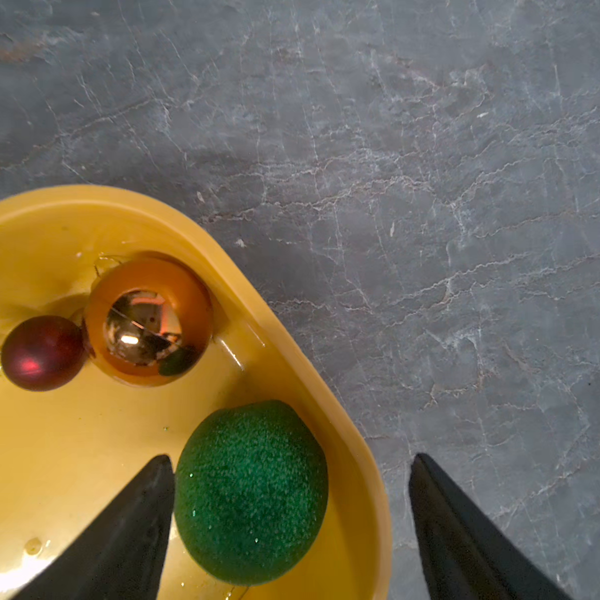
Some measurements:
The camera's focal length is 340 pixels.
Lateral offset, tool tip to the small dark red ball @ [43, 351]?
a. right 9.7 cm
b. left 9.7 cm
b
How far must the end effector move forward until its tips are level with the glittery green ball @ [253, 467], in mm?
12 mm
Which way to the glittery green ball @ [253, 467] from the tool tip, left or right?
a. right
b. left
b
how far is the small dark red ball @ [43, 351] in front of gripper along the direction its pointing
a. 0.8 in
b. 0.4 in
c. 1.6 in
c
